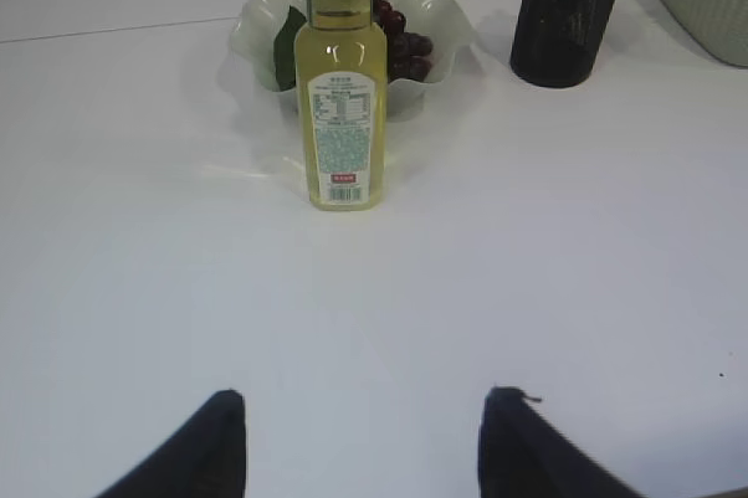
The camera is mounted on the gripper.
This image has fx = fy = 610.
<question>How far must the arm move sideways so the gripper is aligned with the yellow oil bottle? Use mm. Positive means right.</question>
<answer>-8</answer>
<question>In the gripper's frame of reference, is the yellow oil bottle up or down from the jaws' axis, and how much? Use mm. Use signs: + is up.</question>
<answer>+21</answer>
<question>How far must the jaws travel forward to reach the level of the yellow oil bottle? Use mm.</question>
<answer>324</answer>
